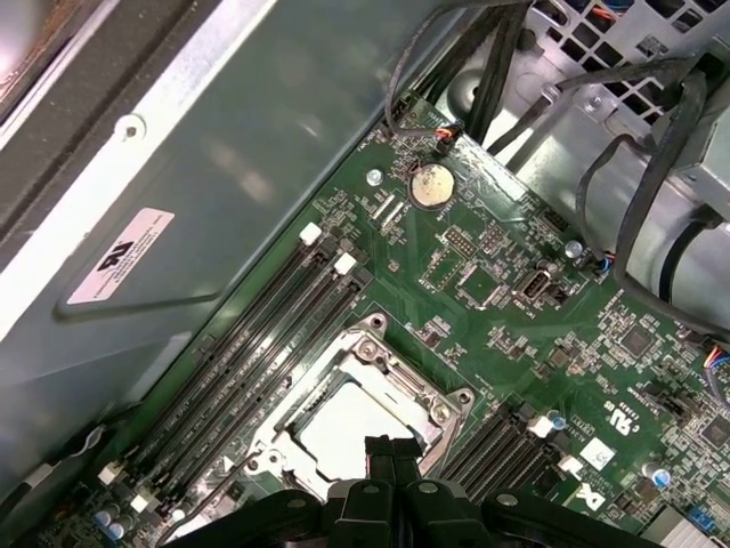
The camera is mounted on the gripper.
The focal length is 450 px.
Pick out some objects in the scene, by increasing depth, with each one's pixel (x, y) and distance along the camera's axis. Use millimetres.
black cable: [684, 119], 140 mm
black cable: [662, 67], 178 mm
black cable: [391, 90], 185 mm
black cable: [715, 389], 200 mm
black memory slot: [481, 475], 215 mm
black memory slot: [472, 451], 216 mm
green motherboard: [478, 283], 217 mm
black memory slot: [309, 300], 218 mm
black cable: [705, 218], 219 mm
black cable: [581, 200], 220 mm
black cable: [493, 81], 221 mm
black memory slot: [210, 397], 222 mm
black cable: [438, 80], 229 mm

